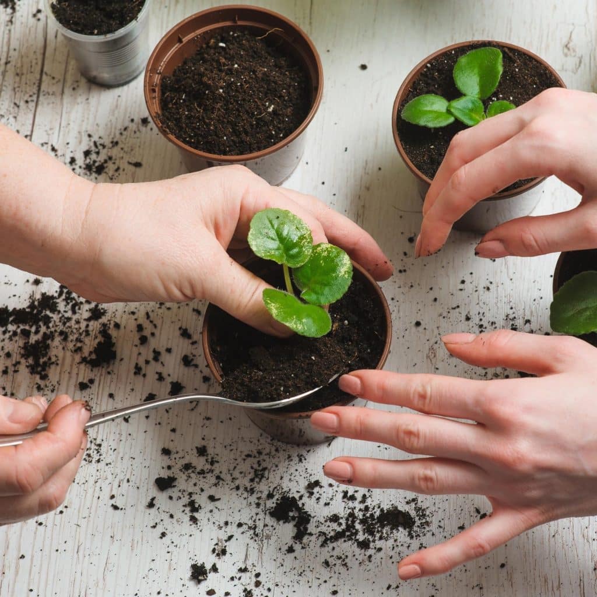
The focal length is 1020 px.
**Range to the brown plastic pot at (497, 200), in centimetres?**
about 49.2 centimetres

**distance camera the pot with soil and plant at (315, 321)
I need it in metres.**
about 0.428 metres

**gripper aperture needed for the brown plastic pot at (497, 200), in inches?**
about 3.5 inches

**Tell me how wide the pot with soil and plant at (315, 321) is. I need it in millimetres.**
about 84 millimetres

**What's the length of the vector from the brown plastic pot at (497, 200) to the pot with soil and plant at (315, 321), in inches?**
about 4.9 inches

